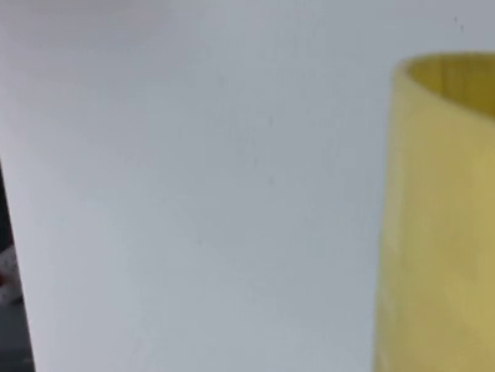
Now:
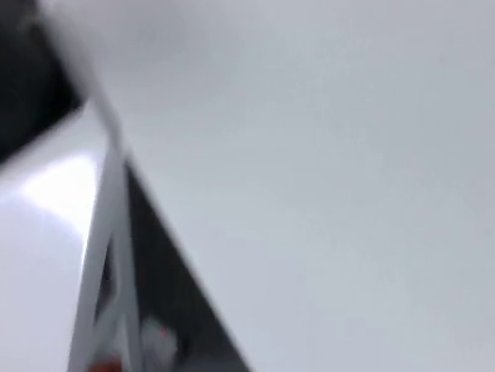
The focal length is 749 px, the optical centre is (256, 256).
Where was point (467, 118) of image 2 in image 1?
[368, 214]
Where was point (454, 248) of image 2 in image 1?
[301, 364]
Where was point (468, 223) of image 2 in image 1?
[326, 340]
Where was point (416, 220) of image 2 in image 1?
[269, 314]
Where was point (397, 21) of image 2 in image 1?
[330, 67]
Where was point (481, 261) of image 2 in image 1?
out of view
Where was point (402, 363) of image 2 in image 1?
out of view
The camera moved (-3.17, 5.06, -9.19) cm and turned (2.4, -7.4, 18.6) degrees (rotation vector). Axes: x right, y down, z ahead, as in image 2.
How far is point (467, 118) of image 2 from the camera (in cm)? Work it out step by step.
In image 1: (368, 214)
Lens distortion: small
Corrected for the turn = (368, 214) rotated by (-2.4, 7.4, -18.6) degrees = (452, 194)
Shift in y = 194 − 118 = 76 px
Pixels from centre = 194 − 256 = -62 px
Depth = (focal length × move down − pixels from centre × move ahead) / shift = (749 × 5.06 − (-62) × (-9.19)) / 76 = (3789.94 − 569.78) / 76 = 3220.16 / 76 = 42.4 cm
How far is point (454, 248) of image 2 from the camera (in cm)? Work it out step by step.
In image 1: (301, 364)
Lens distortion: small
Corrected for the turn = (301, 364) rotated by (-2.4, 7.4, -18.6) degrees = (437, 362)
Shift in y = 362 − 248 = 114 px
Pixels from centre = 362 − 256 = 106 px
Depth = (focal length × move down − pixels from centre × move ahead) / shift = (749 × 5.06 − 106 × (-9.19)) / 114 = (3789.94 − (-974.14)) / 114 = 4764.08 / 114 = 41.8 cm
